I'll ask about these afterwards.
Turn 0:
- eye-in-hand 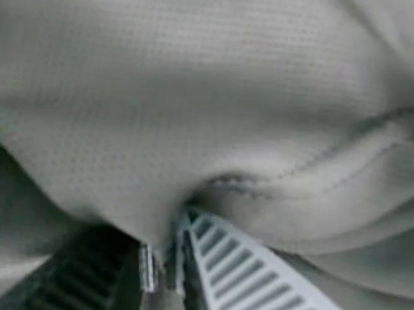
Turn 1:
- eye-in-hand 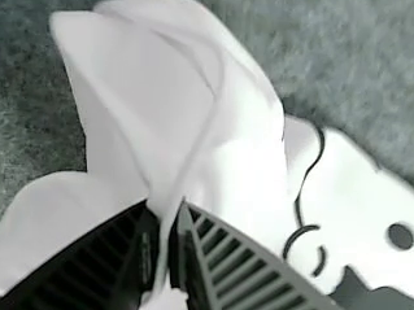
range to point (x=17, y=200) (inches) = 7.5
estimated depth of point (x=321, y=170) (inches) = 7.8
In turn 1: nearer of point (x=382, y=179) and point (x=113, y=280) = point (x=113, y=280)
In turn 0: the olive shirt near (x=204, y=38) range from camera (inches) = 4.5
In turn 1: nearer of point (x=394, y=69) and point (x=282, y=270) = point (x=282, y=270)
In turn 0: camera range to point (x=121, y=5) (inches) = 4.3
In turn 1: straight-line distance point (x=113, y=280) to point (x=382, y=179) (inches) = 4.9
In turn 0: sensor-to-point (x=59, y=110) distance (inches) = 4.6
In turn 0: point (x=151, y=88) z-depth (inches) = 4.6
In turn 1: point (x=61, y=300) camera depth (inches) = 3.8
